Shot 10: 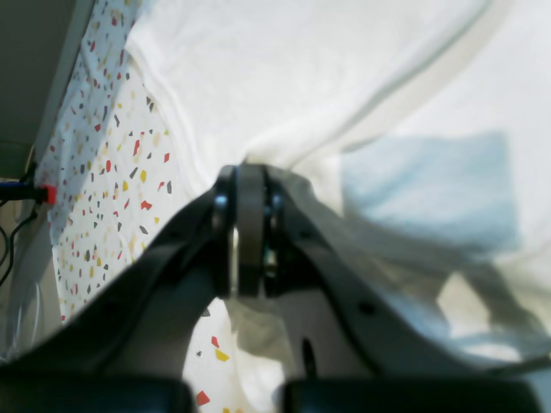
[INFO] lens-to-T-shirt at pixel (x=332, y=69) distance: 15 cm
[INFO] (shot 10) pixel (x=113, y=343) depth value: 5 cm
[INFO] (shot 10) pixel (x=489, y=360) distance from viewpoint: 11 cm
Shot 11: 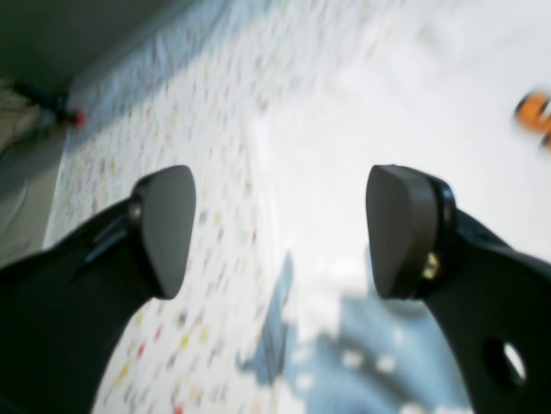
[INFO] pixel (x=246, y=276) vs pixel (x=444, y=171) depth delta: 6 cm
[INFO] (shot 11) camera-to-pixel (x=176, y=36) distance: 59 cm
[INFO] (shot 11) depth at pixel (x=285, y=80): 40 cm
